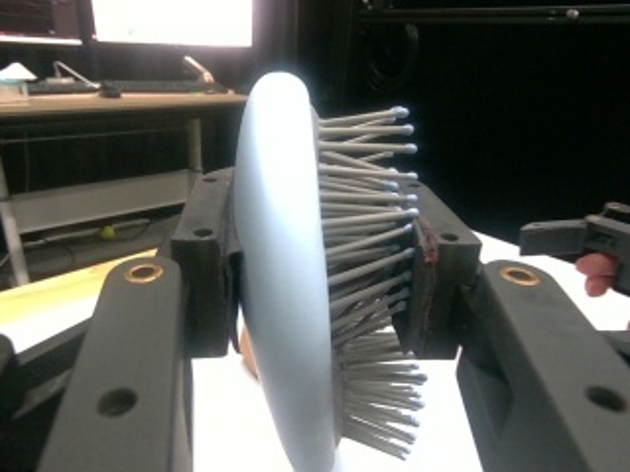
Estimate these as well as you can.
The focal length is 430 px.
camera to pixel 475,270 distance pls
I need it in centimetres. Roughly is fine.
Approx. 9 centimetres
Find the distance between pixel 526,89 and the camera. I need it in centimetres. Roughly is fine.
Approx. 121 centimetres
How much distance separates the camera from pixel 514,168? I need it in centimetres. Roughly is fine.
Approx. 127 centimetres
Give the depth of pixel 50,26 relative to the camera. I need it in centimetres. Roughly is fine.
Approx. 135 centimetres
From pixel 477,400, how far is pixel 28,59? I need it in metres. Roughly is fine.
Approx. 1.78 metres
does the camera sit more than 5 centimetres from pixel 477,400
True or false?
True
